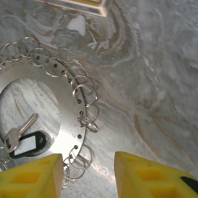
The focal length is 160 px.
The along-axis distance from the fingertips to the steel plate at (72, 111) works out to 70 millimeters.
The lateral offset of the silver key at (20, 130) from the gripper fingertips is 77 millimeters left.
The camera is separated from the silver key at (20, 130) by 181 millimeters.
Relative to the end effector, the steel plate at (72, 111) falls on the left.
